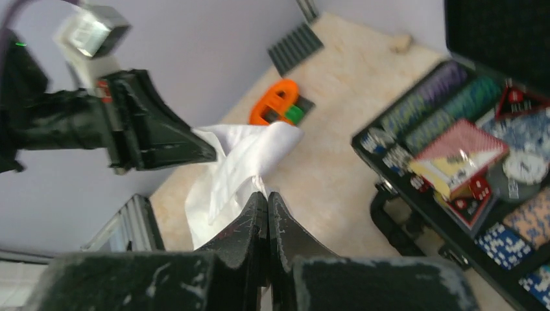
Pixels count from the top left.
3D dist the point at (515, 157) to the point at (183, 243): 62.4 cm
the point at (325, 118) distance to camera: 58.6 cm
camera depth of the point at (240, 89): 81.2 cm
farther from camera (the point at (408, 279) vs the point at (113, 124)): The point at (113, 124)
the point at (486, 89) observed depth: 37.8 cm
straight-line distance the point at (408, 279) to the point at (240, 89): 81.7 cm
